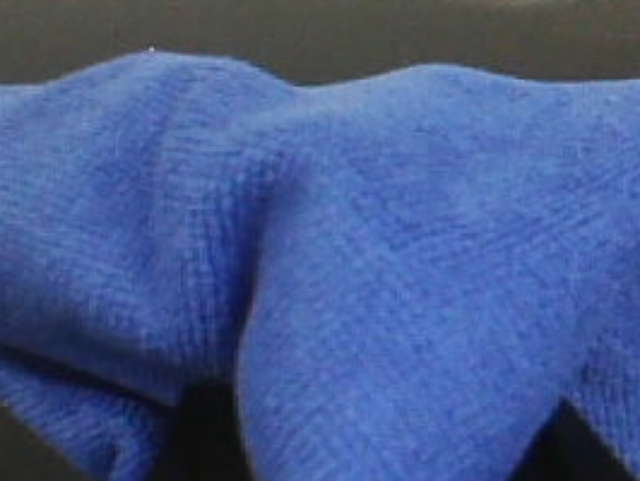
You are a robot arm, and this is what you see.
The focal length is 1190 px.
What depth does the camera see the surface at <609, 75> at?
~0.728 meters
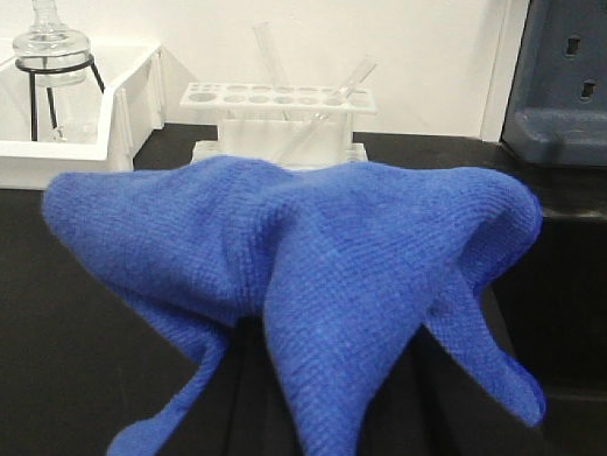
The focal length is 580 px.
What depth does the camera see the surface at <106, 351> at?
~0.461 meters
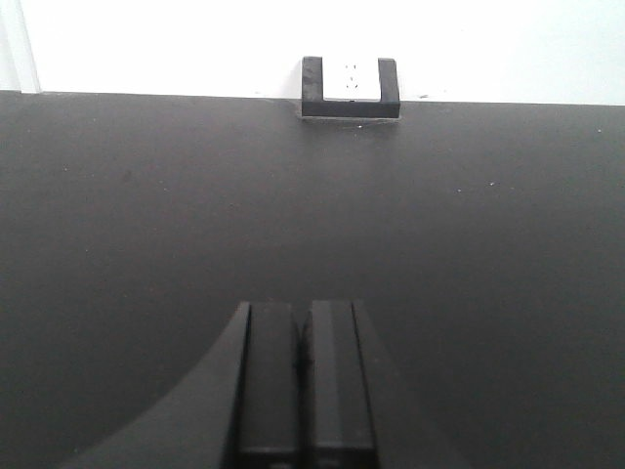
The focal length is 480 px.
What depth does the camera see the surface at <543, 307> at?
~0.350 meters
